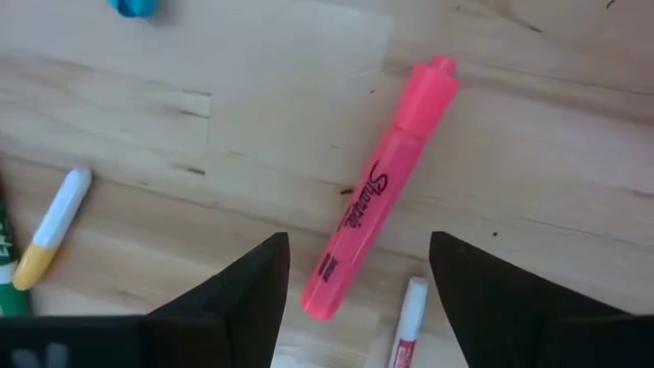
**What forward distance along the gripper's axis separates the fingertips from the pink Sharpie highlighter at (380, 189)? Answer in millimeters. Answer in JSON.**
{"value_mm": 26}

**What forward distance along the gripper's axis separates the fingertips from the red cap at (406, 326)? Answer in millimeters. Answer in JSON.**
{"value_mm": 28}

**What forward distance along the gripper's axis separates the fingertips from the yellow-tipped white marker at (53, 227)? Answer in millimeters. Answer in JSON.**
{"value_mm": 57}

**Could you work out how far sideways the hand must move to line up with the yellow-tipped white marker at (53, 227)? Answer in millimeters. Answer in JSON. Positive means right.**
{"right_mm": -155}

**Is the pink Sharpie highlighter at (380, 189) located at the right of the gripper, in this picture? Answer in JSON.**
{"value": true}

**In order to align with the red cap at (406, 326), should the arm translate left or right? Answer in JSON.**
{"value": "right"}

